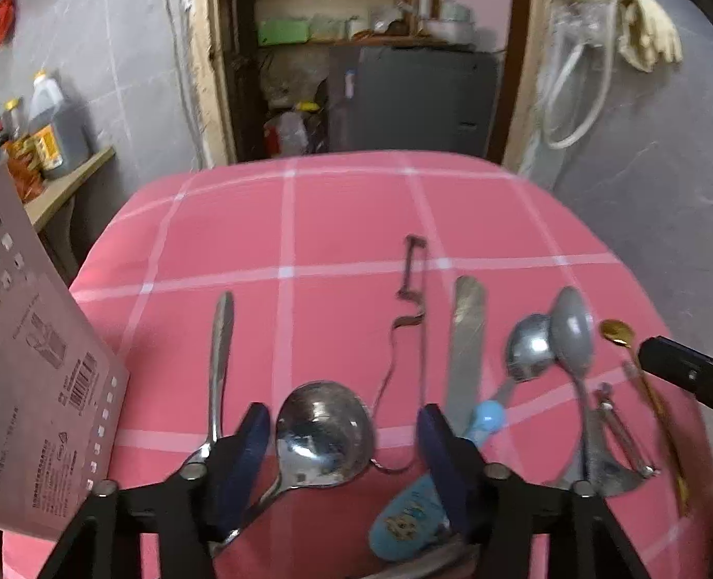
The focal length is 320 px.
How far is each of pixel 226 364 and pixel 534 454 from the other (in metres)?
0.16

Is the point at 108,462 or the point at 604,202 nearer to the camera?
the point at 108,462

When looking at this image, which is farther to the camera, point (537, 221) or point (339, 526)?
point (537, 221)

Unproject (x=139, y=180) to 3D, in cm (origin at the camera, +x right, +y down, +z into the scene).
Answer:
(-47.2, -25.9, 56.0)

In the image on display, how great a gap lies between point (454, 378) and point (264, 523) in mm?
113

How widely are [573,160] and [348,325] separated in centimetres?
80.2

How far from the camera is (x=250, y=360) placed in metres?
0.16

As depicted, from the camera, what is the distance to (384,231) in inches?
8.74

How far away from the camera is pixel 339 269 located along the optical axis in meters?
0.20

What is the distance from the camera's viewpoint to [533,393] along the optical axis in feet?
0.46

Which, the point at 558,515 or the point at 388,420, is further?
the point at 388,420

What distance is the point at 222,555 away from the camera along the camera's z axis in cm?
8.6

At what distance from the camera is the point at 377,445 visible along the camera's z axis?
0.13 m

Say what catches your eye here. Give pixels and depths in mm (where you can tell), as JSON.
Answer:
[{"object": "butter knife", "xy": [466, 339], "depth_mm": 168}, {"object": "white perforated utensil case", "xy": [13, 380]}, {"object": "large grey spoon", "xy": [572, 330], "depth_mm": 145}, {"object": "steel ladle spoon", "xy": [322, 440], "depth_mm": 112}, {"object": "small steel spoon", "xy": [217, 350], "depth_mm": 159}, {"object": "Y-peeler", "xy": [609, 458]}]

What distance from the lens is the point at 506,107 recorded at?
0.66m

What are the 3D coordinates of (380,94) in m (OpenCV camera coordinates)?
(0.077, -0.615, 0.862)

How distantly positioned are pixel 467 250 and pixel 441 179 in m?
0.09

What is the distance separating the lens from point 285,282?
0.19 m
